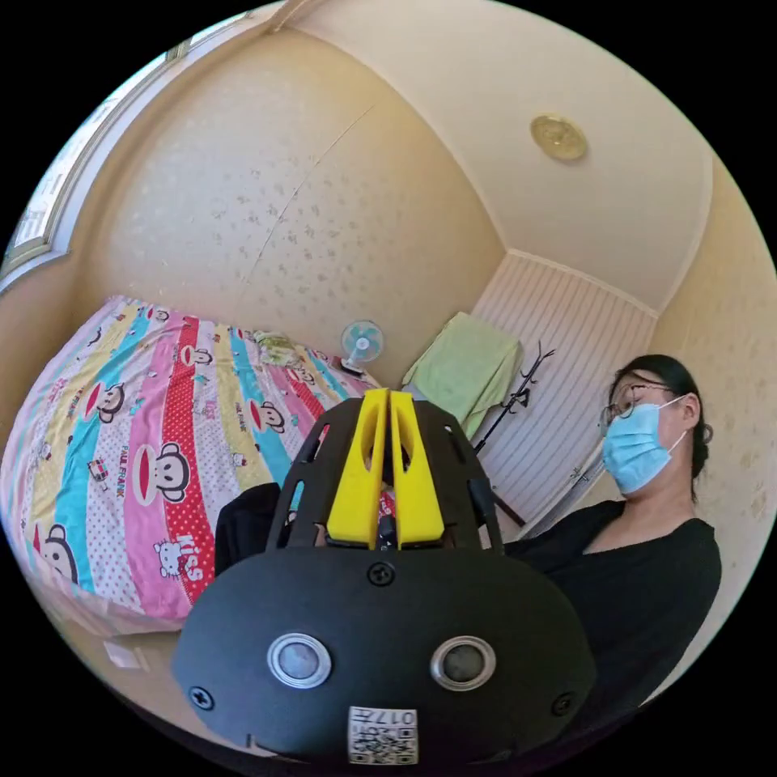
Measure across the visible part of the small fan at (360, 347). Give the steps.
Actual size ≈ 32.6 cm
Opposite edges: (341, 347), (382, 347)
Size in the image = 382 - 341 = 41 px
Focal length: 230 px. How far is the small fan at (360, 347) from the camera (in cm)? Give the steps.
Depth = focal length · actual size / size in the image = 230 · 32.6 / 41 = 182.9 cm
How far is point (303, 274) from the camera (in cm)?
142.0
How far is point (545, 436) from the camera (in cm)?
210.0
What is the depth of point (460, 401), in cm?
229.6
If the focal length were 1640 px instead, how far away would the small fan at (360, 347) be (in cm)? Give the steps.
Depth = focal length · actual size / size in the image = 1640 · 32.6 / 41 = 1304.0 cm
